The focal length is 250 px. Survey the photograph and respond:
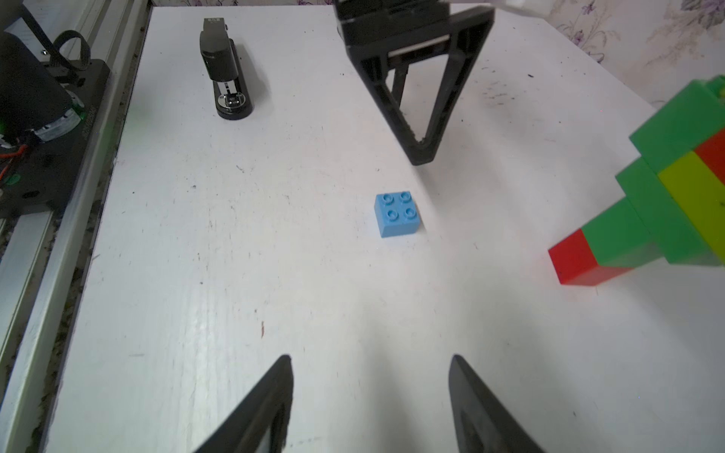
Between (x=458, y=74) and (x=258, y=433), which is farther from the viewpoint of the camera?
(x=458, y=74)

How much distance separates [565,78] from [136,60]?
61.4cm

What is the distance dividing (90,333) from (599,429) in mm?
341

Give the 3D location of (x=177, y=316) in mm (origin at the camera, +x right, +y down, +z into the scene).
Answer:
(-131, 59, 177)

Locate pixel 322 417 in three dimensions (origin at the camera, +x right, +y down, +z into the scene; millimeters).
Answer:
(-27, 111, 157)

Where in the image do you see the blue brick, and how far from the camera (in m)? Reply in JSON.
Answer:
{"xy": [398, 213], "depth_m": 0.220}

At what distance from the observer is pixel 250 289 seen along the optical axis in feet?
0.627

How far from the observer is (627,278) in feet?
0.753

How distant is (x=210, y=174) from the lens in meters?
0.241

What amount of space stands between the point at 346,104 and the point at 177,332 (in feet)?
0.896

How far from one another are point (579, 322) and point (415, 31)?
23.3cm

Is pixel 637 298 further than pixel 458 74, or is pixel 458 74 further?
pixel 637 298

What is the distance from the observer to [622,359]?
19.2cm

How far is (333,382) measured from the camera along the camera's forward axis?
0.547ft

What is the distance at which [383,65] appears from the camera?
0.115 m

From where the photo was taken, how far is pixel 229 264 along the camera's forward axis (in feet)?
0.654

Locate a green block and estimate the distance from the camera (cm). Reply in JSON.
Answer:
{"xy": [666, 203], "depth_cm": 15.1}

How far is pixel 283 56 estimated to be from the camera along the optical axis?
1.166ft

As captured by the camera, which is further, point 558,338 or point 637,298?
point 637,298
